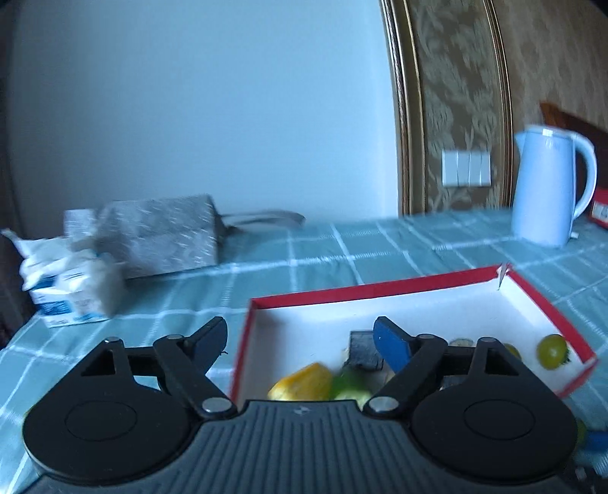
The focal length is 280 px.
The photo places the point at x=62, y=286 at a depth of 29.1cm.
The depth of the grey bag at x=160, y=236 is 42.8cm.
The distance from the camera to the red tray at x=380, y=291 is 30.3cm.
The direct distance between the point at x=410, y=387 and the red tray at x=380, y=291 works out to 24.4cm.
In the comparison between the point at x=192, y=386 and the tissue pack at x=68, y=289, the closer to the camera is the point at x=192, y=386.
Of the point at x=205, y=147 and the point at x=410, y=387, the more remote from the camera is the point at x=205, y=147.
The distance of the grey bag at x=160, y=236 from the tissue pack at x=68, y=289 is about 18.0cm.
